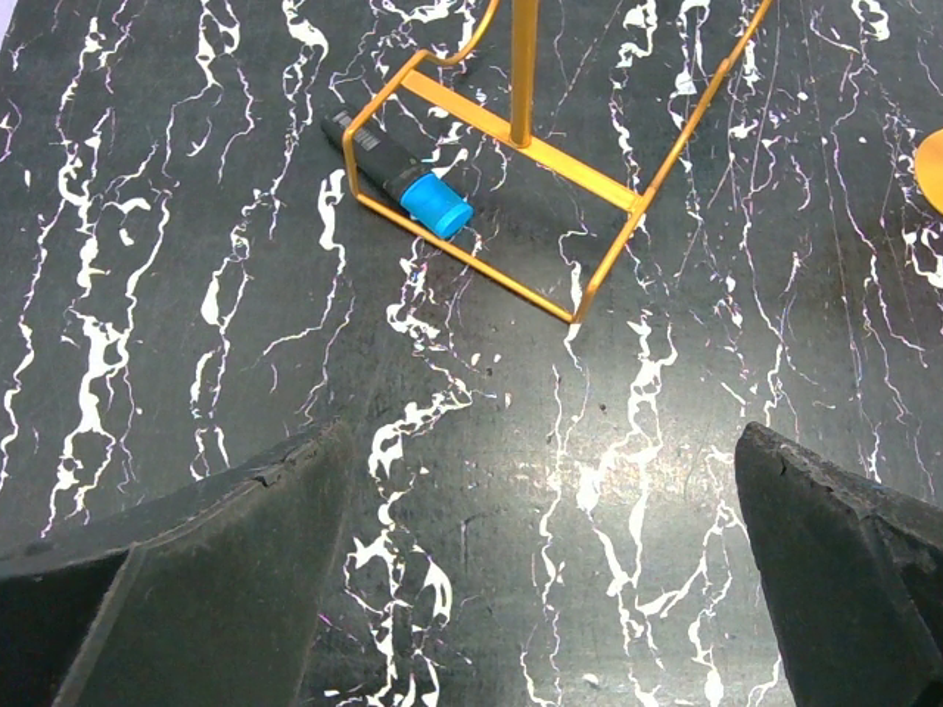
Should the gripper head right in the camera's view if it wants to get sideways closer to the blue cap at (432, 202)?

No

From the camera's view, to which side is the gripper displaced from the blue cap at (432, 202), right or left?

Right

